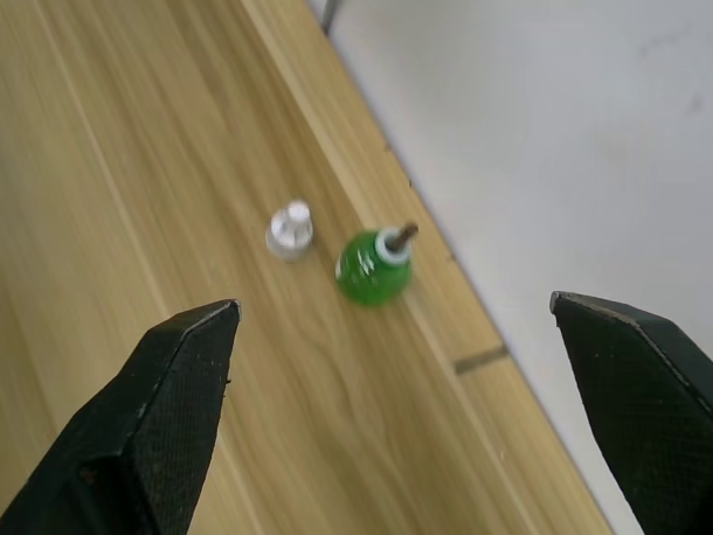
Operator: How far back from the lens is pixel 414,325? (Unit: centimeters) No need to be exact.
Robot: 30 cm, roughly.
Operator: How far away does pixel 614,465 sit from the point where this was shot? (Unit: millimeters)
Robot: About 78 mm from the camera.
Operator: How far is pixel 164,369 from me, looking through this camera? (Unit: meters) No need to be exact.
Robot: Around 0.07 m.
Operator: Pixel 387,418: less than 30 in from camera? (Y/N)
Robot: Y
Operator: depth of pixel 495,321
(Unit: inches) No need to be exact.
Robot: Looks like 13 in.
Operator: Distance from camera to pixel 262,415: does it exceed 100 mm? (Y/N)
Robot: Y
